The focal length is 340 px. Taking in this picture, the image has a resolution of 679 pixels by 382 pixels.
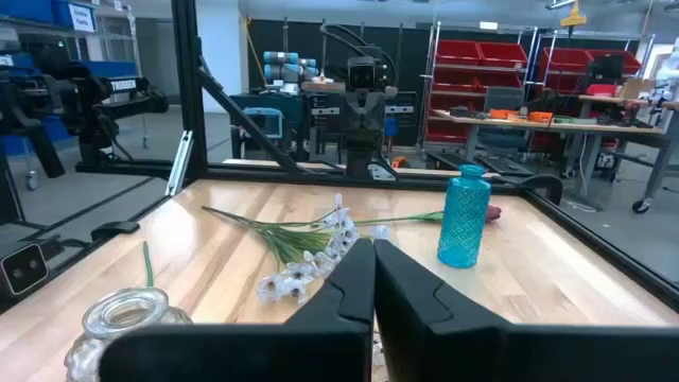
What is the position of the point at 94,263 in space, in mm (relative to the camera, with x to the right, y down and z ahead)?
(-313, 90, 430)

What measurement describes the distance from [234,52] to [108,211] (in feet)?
9.625

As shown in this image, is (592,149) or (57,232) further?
(592,149)

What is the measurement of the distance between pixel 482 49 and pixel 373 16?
1.478 m

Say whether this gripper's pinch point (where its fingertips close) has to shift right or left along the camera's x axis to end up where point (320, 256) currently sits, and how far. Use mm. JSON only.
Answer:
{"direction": "left", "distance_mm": 37}

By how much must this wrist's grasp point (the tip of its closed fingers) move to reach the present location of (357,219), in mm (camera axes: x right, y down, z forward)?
(17, 28, 491)

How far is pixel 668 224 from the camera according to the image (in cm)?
280.5

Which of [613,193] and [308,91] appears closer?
[308,91]

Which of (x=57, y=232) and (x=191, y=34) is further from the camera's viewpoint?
(x=57, y=232)

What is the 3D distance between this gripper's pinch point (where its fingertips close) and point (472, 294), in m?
0.343

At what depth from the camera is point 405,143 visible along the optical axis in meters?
4.760

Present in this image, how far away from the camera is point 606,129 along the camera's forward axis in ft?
9.515

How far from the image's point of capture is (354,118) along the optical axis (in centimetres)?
57.9

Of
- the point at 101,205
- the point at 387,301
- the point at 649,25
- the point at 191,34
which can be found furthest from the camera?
the point at 649,25

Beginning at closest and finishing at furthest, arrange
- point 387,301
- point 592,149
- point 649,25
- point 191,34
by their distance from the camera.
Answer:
point 387,301 → point 191,34 → point 592,149 → point 649,25

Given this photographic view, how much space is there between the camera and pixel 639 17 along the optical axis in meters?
4.250

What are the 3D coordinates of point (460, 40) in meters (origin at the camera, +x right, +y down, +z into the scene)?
(1.502, -1.906, 4.269)

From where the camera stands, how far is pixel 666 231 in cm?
267.4

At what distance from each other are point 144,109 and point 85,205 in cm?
256.3

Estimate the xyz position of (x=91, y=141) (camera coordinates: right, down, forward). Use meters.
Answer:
(-0.555, -0.113, 0.753)

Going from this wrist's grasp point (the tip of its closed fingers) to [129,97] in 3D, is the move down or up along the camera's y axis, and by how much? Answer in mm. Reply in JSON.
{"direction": "up", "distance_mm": 226}

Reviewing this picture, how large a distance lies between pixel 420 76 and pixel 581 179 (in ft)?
7.247

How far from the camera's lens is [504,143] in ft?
12.302

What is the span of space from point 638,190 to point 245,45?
16.494ft

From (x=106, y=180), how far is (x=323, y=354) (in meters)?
3.917

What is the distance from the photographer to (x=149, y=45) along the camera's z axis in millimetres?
4544

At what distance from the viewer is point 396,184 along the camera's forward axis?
75.9 centimetres
